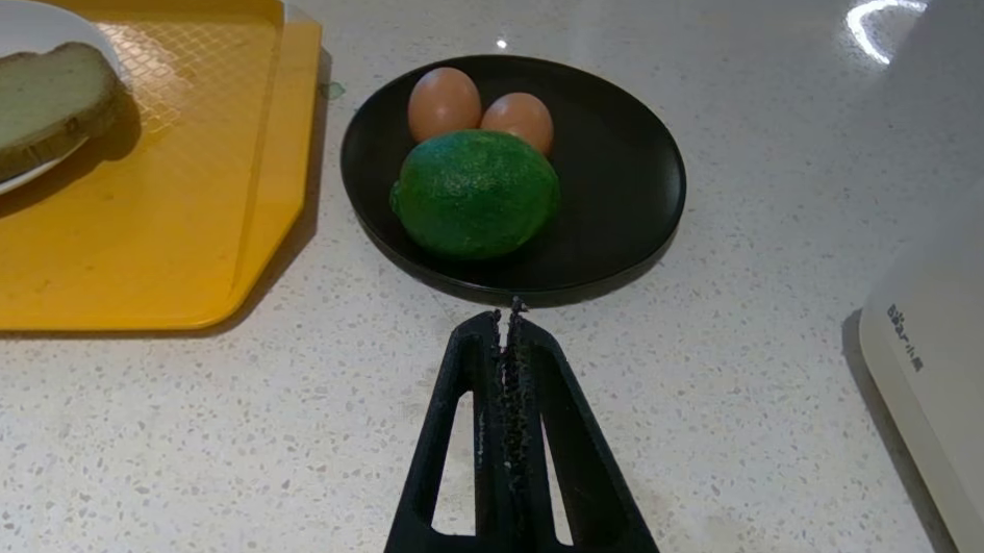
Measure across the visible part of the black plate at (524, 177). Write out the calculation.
Actual span ≈ 19.8 cm
Opposite edges: (343, 177), (685, 177)
Span in pixels = 685 − 343 = 342 px
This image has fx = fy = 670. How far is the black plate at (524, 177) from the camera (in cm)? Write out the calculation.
Distance from the camera = focal length × actual span / span in pixels = 670 × 19.8 / 342 = 38.8 cm
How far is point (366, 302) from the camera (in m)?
0.354
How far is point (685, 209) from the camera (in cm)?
40.2
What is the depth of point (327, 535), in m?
0.288
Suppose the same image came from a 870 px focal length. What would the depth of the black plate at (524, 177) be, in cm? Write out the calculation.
Distance from the camera = focal length × actual span / span in pixels = 870 × 19.8 / 342 = 50.4 cm
